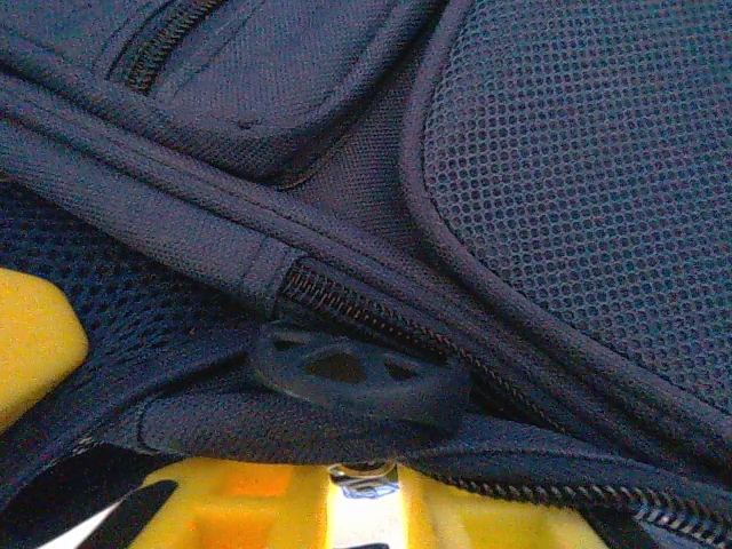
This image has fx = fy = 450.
> Say which is more distant from the camera: the surface at (308, 22) or the surface at (371, 452).
the surface at (308, 22)
> Determine whether the surface at (26, 311) is located at a distance greater than 3.7 cm from the camera. Write 1 for yes and 0 for no.
1
> What's the camera depth reading for the surface at (103, 355)?
7.9 cm
> How much is the distance from the surface at (95, 378) to the surface at (26, 311)?
1.5 cm
> If I drew a straight line from the surface at (103, 355) to the surface at (371, 452), how long would it be?
5.1 cm
> Roughly how far is the surface at (308, 22) from the surface at (287, 411) in the actual scene?
9.7 cm
